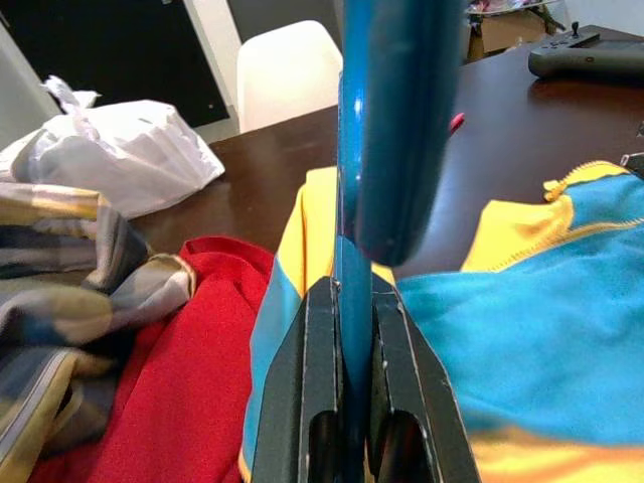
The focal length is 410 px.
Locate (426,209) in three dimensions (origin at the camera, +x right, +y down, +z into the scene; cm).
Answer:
(1.5, -0.4, 5.8)

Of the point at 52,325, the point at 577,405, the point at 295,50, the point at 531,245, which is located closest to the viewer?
the point at 577,405

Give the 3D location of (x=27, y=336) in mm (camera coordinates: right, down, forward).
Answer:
(-169, 56, 237)

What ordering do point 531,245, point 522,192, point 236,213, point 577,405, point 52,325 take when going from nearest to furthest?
point 577,405
point 52,325
point 531,245
point 522,192
point 236,213

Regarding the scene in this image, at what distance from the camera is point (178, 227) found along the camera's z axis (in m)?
0.513

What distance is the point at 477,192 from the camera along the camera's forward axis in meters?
0.402

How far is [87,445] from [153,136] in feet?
1.215

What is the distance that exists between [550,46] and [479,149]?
0.209 metres

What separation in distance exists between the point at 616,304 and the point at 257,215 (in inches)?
14.13

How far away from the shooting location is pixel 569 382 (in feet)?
0.692

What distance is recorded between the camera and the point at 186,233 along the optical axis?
1.629 ft

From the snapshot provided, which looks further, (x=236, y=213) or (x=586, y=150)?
(x=236, y=213)

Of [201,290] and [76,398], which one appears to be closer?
[76,398]

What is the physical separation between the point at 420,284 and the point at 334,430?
24.1 cm

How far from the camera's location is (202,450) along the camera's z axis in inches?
9.78

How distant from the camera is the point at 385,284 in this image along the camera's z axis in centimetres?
9.0

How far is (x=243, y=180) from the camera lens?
565 mm

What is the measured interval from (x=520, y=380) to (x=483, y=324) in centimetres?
3.8

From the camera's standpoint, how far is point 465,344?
23.8 cm

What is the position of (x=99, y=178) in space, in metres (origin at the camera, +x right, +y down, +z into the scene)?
(-0.267, -0.074, 0.496)

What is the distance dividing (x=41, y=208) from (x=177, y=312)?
15.7 centimetres

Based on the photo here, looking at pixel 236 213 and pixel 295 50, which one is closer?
pixel 236 213

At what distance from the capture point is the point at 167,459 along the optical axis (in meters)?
0.240
